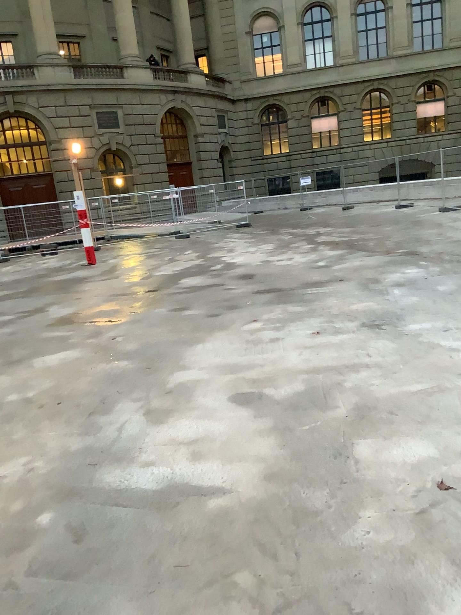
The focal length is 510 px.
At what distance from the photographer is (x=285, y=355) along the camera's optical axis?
434 centimetres

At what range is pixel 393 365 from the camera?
3.82m

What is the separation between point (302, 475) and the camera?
260cm

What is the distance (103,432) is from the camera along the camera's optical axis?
3340 mm

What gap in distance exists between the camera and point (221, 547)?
2.19m

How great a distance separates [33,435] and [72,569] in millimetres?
1456

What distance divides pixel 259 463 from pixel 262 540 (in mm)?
584

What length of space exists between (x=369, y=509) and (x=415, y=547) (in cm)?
28

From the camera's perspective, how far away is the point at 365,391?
343 cm

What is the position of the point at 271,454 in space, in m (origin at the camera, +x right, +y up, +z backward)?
(0.23, -0.85, -2.84)

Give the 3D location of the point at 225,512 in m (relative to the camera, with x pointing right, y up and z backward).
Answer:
(-0.02, -1.00, -2.42)

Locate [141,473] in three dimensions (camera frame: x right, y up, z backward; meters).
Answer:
(-0.49, -0.96, -2.82)

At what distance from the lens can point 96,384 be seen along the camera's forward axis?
4.18m

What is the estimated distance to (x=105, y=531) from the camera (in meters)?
2.39

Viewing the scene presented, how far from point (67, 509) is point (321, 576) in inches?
52.6

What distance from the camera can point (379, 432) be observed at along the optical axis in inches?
114

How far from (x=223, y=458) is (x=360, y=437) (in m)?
0.78
